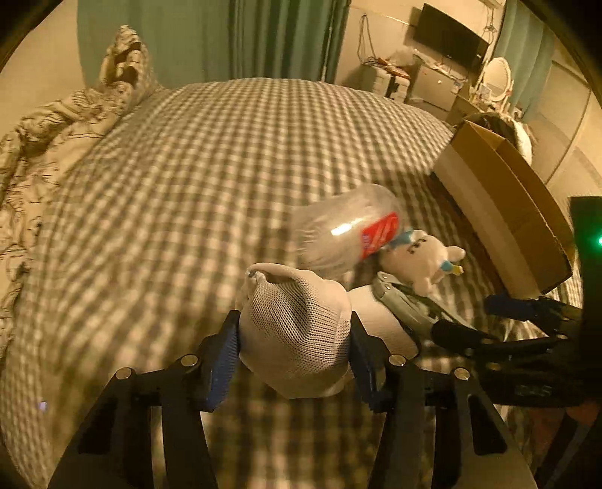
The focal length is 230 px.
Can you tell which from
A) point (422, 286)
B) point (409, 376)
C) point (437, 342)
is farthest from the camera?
point (422, 286)

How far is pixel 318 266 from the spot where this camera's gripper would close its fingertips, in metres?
0.055

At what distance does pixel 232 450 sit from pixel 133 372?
3.45 inches

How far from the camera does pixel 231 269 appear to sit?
18.1 centimetres

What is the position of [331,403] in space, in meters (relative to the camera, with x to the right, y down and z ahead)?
(0.027, 0.101, 0.136)

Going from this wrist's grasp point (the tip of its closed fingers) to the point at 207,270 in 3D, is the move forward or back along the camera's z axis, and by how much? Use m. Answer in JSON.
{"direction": "forward", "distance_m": 0.042}

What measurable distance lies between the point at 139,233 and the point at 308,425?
20.7 cm

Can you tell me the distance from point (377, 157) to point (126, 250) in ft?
1.039

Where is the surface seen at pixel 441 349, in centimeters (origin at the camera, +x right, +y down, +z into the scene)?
(12.8, 7.9, 15.8)

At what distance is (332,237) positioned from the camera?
0.545 feet

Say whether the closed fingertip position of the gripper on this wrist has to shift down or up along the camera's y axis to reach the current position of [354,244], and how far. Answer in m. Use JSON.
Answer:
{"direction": "up", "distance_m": 0.044}

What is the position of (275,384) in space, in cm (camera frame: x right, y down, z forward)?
(-0.8, 6.2, 10.2)

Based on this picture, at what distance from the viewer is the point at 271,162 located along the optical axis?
251 millimetres

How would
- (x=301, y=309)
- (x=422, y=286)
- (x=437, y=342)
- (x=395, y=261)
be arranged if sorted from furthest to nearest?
(x=395, y=261) → (x=422, y=286) → (x=437, y=342) → (x=301, y=309)

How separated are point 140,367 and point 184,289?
0.069 metres

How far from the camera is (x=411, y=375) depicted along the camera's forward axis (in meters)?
0.063

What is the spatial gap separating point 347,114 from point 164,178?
12.17 inches

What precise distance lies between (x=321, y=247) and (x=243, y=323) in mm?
88

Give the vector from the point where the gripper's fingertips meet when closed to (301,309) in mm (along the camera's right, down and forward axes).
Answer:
(4, -13, -35)

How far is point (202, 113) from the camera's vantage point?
30.0 centimetres

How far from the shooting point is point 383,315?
13.6cm

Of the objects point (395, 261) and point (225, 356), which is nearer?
point (225, 356)

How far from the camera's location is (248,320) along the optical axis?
3.95 inches

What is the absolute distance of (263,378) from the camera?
0.104 m

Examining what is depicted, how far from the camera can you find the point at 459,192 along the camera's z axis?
218mm

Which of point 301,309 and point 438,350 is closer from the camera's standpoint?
point 301,309
